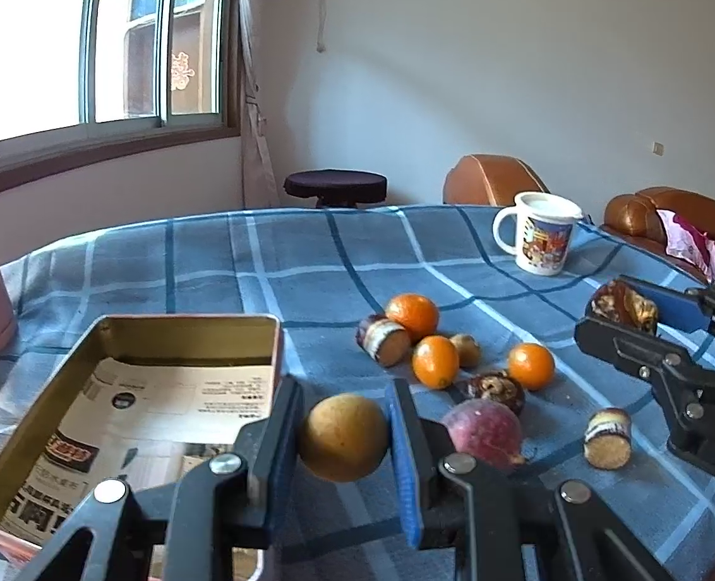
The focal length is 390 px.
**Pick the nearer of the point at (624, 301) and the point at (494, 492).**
Between the point at (624, 301) and the point at (494, 492), the one that comes first in depth is the point at (494, 492).

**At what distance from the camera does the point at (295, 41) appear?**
Measured from the camera, the point at (295, 41) is 219.6 cm away.

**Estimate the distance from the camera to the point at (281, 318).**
The distance between the lens and the point at (281, 318) is 34.4 cm.

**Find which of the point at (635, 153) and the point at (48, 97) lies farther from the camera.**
Between the point at (635, 153) and the point at (48, 97), the more distant from the lens is the point at (635, 153).

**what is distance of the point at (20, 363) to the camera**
Along the camera's viewing axis, the point at (20, 363) is 24.2 cm out.

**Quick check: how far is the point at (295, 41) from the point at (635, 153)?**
Measured in 3D, the distance from the point at (295, 41) to the point at (635, 153) is 251.2 cm.

